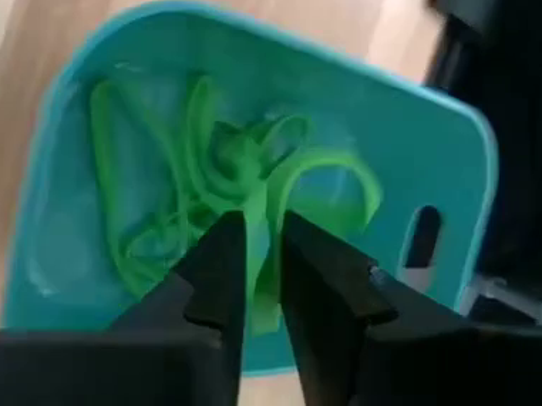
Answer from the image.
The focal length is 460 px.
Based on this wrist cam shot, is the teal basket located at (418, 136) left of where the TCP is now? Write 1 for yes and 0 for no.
0
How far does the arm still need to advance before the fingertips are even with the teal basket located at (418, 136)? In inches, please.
2.6 inches
